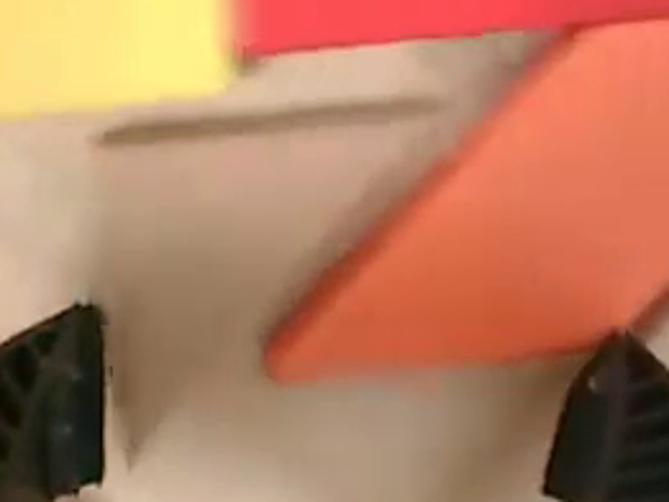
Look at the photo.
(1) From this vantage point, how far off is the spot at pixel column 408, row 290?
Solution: Approx. 4.9 in
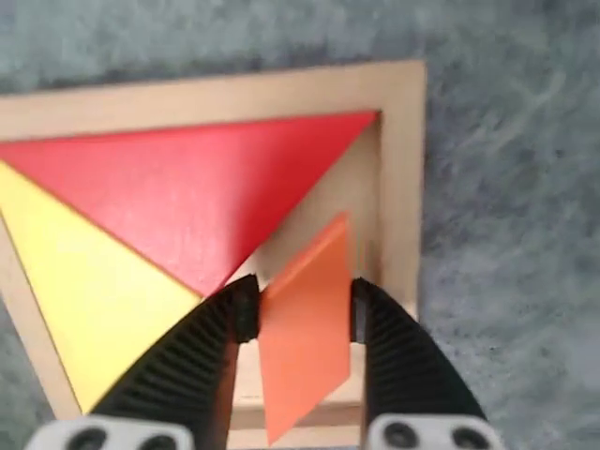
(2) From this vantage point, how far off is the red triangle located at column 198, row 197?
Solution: Approx. 4.6 in
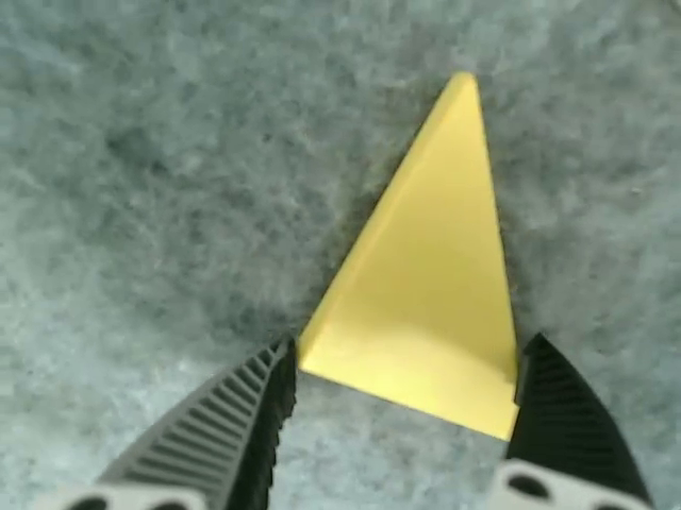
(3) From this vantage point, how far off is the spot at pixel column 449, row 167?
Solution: Approx. 4.1 in
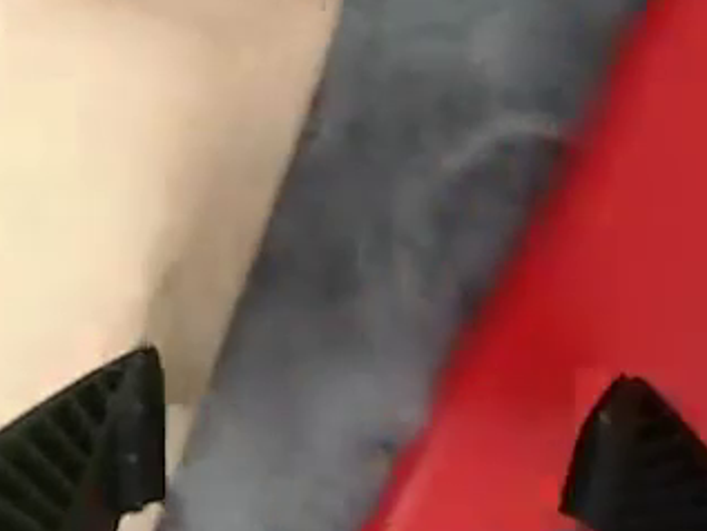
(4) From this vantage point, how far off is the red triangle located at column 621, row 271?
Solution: Approx. 5.3 in
